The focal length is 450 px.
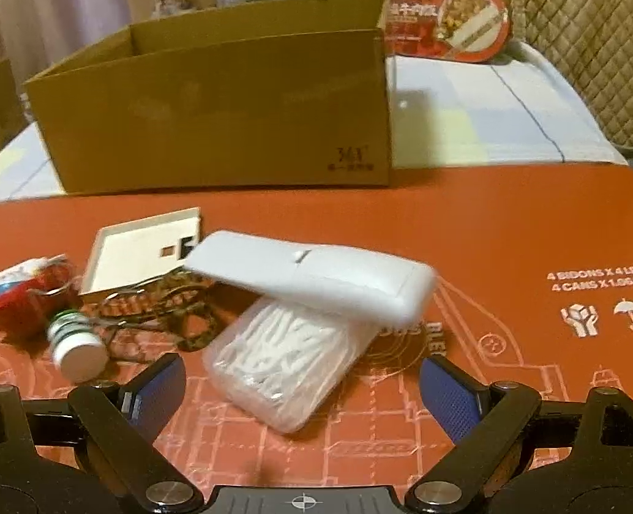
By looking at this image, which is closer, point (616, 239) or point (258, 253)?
point (258, 253)

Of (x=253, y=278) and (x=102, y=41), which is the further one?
(x=102, y=41)

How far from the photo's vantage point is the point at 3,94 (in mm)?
1059

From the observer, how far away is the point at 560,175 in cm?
35.8

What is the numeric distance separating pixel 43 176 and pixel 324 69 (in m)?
0.376

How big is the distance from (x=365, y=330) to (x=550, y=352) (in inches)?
4.09

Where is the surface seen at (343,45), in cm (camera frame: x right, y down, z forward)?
(1.9, -14.6, 29.3)

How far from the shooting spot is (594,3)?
580 millimetres

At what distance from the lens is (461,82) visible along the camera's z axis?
1.789 ft

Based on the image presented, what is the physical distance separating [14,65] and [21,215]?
1.626m

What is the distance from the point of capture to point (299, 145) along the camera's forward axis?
35.3 centimetres

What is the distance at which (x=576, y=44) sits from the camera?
61.9cm

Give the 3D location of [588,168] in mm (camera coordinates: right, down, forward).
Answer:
(251, -81, 365)

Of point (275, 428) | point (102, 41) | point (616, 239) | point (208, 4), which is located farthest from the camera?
point (208, 4)

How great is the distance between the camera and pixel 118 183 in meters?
0.408

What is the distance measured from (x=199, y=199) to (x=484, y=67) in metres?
0.454

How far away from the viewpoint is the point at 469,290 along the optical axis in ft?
0.880

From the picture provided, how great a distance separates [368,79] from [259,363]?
0.691 feet

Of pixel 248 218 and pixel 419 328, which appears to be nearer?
pixel 419 328

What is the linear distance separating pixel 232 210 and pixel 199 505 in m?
0.323

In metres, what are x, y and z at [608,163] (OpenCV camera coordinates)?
(0.281, -0.089, 0.368)

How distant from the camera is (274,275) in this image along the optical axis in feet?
0.764

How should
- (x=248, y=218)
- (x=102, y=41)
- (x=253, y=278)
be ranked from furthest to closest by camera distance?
1. (x=102, y=41)
2. (x=248, y=218)
3. (x=253, y=278)
